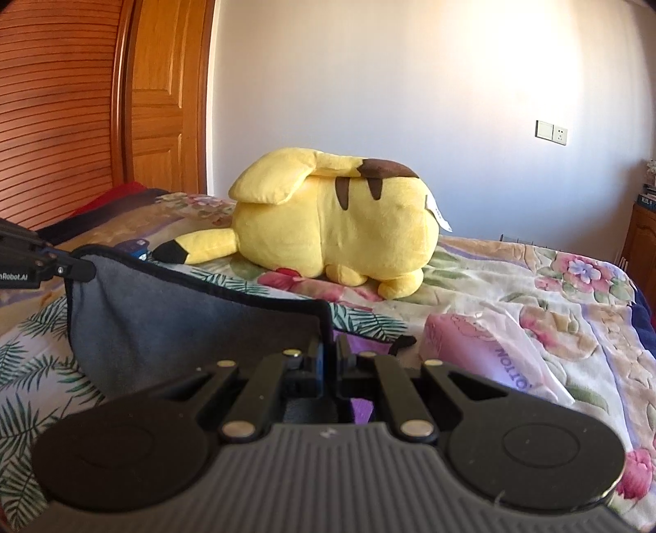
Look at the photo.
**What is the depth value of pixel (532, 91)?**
38.1 inches or so.

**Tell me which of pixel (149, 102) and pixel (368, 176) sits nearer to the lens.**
The closer one is pixel (368, 176).

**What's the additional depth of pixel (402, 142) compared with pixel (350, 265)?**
Roughly 32.0 inches farther from the camera.

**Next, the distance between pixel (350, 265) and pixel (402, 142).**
41.3 inches or so.

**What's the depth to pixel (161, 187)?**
It's 56.3 inches away.

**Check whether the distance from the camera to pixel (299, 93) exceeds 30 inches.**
Yes.

